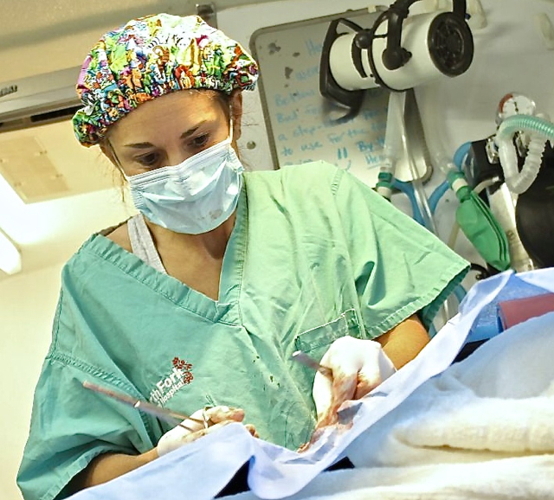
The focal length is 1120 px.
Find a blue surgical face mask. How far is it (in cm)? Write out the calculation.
Location: (191, 190)
Endpoints: (138, 209), (243, 169)
Size in pixels = sqrt((243 - 138)^2 + (209 - 169)^2) = 112 px
Actual size: about 16.2 cm
Depth = focal length * actual size / size in pixels = 1120 * 16.2 / 112 = 162.0 cm
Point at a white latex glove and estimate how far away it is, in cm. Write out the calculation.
Location: (199, 428)
Endpoints: (157, 444), (243, 411)
Size in pixels = sqrt((243 - 157)^2 + (444 - 411)^2) = 92 px
Actual size: about 10.4 cm
Depth = focal length * actual size / size in pixels = 1120 * 10.4 / 92 = 126.6 cm
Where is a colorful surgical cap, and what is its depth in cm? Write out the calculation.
Location: (154, 67)
Endpoints: (78, 93), (235, 41)
Size in pixels = sqrt((235 - 78)^2 + (93 - 41)^2) = 165 px
Actual size: about 23.7 cm
Depth = focal length * actual size / size in pixels = 1120 * 23.7 / 165 = 160.9 cm
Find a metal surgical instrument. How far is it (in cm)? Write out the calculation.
Location: (145, 406)
Endpoints: (83, 384), (204, 427)
Size in pixels = sqrt((204 - 83)^2 + (427 - 384)^2) = 128 px
Actual size: about 14.4 cm
Depth = focal length * actual size / size in pixels = 1120 * 14.4 / 128 = 126.0 cm
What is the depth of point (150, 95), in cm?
157.9
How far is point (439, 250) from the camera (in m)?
1.594
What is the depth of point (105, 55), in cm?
160.7
